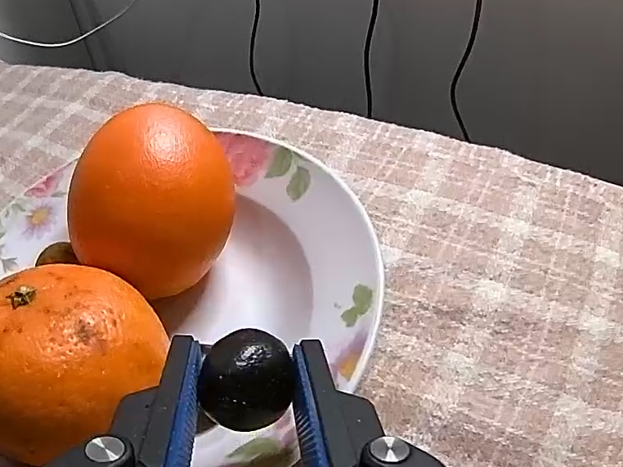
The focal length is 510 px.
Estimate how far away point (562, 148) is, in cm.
33.3
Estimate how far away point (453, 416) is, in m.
0.154
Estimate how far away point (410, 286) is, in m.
0.195
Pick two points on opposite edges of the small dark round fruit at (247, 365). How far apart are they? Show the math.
Physical span ≈ 2.5 cm
Edges: (242, 432), (251, 328)
Apparent span = √((251 − 242)² + (432 − 328)²) = 104 px
